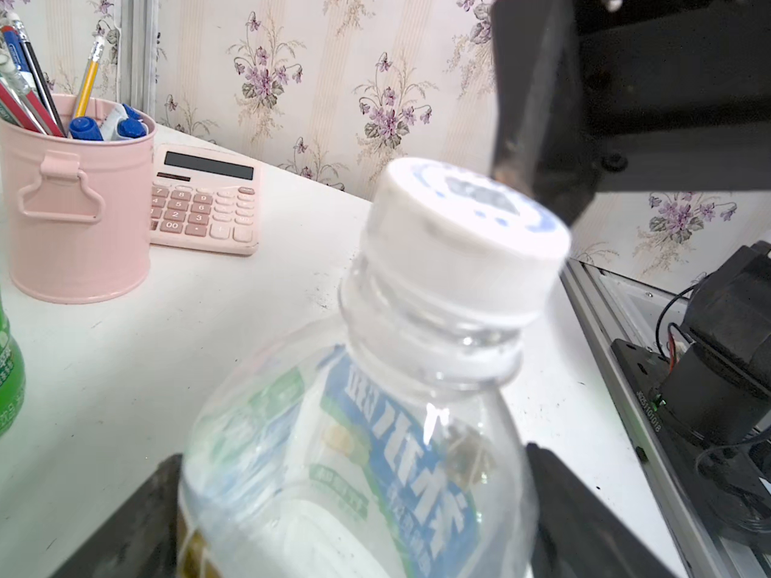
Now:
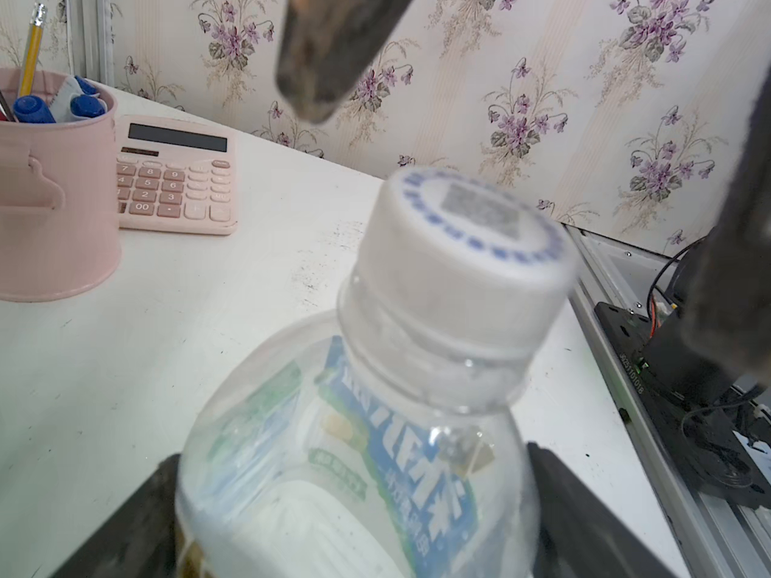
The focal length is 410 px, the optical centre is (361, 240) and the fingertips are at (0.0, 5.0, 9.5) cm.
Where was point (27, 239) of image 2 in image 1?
[69, 245]
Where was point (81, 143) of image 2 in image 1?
[124, 161]
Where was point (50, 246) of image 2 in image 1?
[88, 253]
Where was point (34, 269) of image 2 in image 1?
[73, 273]
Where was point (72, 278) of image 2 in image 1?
[105, 284]
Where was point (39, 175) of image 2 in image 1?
[86, 187]
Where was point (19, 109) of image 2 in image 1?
[74, 127]
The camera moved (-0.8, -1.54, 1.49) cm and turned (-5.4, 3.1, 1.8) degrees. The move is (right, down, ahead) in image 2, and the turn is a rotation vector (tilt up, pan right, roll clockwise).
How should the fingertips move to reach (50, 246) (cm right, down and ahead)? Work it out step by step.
Same point in image 1: (88, 253)
Lens distortion: small
Corrected for the turn = (88, 253) rotated by (5.4, -3.1, -1.8) degrees = (55, 223)
Disparity in y = 223 − 246 = -23 px
Pixels from centre = 223 − 240 = -17 px
Depth = (focal length × move down − pixels from centre × move ahead) / disparity = (410 × (-1.54) − (-17) × 1.49) / (-23) = (-631.4 − (-25.33)) / (-23) = -606.07 / (-23) = 26.4 cm
Right of the camera = (x − centre x) × depth / focal length = (50 − 361) × 26.4 / 410 = -20.0 cm
Down from the camera = (y − centre y) × depth / focal length = (246 − 240) × 26.4 / 410 = 0.4 cm
From the fingertips = (right, down, depth) − fingertips = (-20.0, 0.4, 26.4) − (0.0, 5.0, 9.5) = (-20.0, -4.6, 16.9) cm
Between the fingers? no
